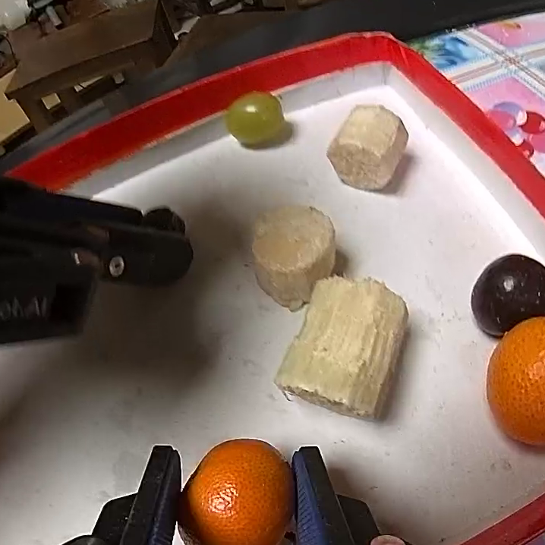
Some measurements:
Prompt: If a flash went off at the camera, which object would its light reach first, the green grape seen at <256, 117> or the pale chunk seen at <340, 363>?
Response: the pale chunk

Prompt: If you widened the canvas to add room next to the pale chunk on the side away from the green grape seen at <256, 117>, which edge would you extend, left or right?
Response: right

Prompt: If the column index for the green grape seen at <256, 117> were accidentally copied from the pale chunk, would it be too large or too small, with columns numbered left to right?
Response: too large

Prompt: Flicking between left and right images of a stereo camera here, which would appear to jump more: the orange seen at <543, 378> or the green grape seen at <256, 117>?
Response: the orange

Prompt: In top-left-origin pixel coordinates, is the y of the pale chunk minus the y of the green grape seen at <256, 117> negative or positive?
Response: positive

